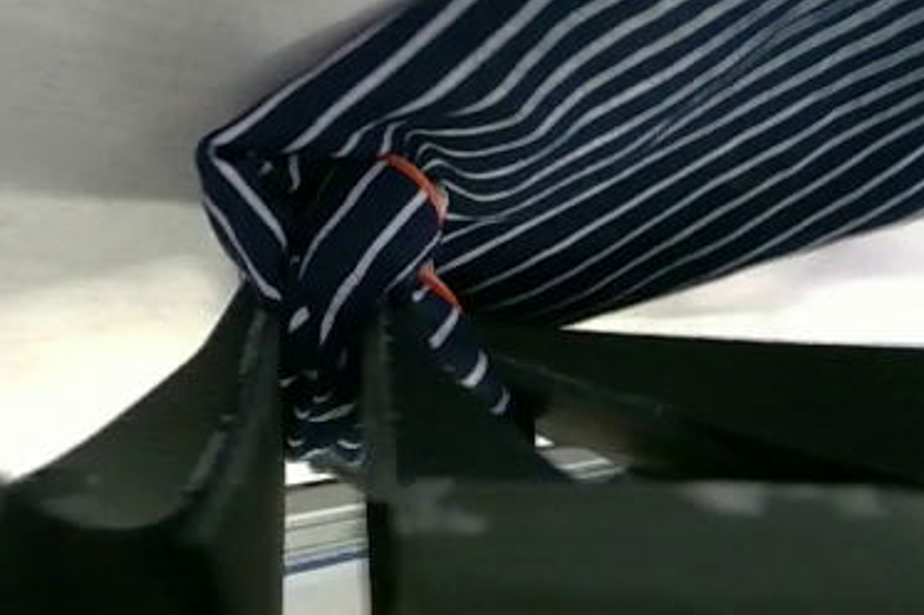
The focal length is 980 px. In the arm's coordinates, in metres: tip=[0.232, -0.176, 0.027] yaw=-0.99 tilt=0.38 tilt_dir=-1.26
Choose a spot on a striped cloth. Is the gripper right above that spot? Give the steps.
Striped cloth: pixel (875, 11)
Spot straight below the gripper: (302, 195)
Offset right in the image ~ 0.096 m
Offset up in the image ~ 0.017 m
Image right, in the arm's axes = (cos(yaw), sin(yaw)) = (cos(-0.99), sin(-0.99)) = (0.549, -0.836)
Image up, in the arm's axes = (-sin(yaw), cos(yaw)) = (0.836, 0.549)
Move = offset right * image right + offset up * image up = 0.096 * (0.549, -0.836) + 0.017 * (0.836, 0.549) = (0.067, -0.071) m
New position = tip + move = (0.232, -0.176) + (0.067, -0.071) = (0.299, -0.247) m
Distance to move = sqrt(0.067**2 + (-0.071)**2) = 0.098 m
Lined up (within 0.02 m)? 0.098 >= 0.02, so no
